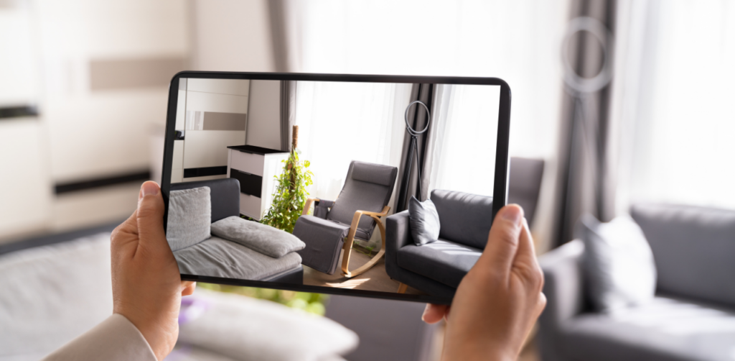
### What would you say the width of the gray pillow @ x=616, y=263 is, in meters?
0.40

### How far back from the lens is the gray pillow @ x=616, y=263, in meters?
1.88

